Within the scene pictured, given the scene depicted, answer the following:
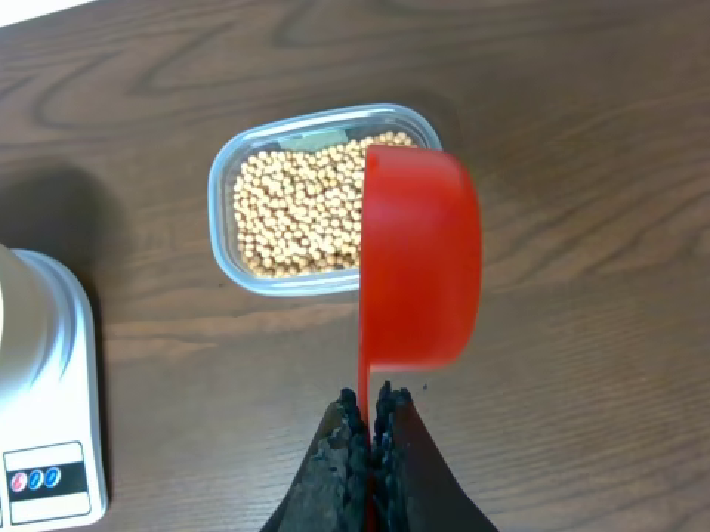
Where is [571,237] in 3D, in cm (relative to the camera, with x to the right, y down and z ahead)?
(16.3, -2.2, 35.8)

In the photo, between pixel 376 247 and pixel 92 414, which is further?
pixel 92 414

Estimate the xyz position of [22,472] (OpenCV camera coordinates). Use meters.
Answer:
(-0.254, 0.158, 0.365)

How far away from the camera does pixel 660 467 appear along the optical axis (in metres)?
0.321

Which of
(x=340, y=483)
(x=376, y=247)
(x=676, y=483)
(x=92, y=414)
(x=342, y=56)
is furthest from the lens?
(x=342, y=56)

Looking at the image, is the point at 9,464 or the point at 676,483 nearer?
the point at 676,483

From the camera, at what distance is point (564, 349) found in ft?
1.128

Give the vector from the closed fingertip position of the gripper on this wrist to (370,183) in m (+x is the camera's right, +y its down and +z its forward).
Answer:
(0.003, -0.051, 0.003)

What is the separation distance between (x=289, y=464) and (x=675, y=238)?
329mm

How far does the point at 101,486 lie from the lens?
14.18 inches

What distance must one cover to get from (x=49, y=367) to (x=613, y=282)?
0.422m

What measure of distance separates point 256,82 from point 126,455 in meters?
0.327

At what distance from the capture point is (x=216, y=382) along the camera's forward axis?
1.231 ft

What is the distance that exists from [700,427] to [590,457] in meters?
0.076

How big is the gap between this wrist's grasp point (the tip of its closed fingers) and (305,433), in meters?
0.281

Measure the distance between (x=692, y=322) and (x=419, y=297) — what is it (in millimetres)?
333

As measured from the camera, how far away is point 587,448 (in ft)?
1.082

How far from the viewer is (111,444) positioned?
0.378 meters

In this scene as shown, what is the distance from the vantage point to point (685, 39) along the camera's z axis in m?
0.375

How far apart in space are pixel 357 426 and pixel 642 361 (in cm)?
32.3

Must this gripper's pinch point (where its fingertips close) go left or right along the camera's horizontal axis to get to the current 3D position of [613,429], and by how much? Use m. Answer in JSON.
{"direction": "right", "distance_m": 0.179}

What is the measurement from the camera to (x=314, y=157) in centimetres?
34.6

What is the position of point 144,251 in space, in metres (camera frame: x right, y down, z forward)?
(-0.178, -0.012, 0.404)

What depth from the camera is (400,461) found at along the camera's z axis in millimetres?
68

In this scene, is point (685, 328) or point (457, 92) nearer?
point (685, 328)

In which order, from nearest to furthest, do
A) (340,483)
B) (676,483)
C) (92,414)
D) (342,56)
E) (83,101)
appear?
(340,483) < (676,483) < (92,414) < (342,56) < (83,101)

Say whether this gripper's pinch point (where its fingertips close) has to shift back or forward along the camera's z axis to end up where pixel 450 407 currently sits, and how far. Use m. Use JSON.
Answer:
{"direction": "forward", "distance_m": 0.252}
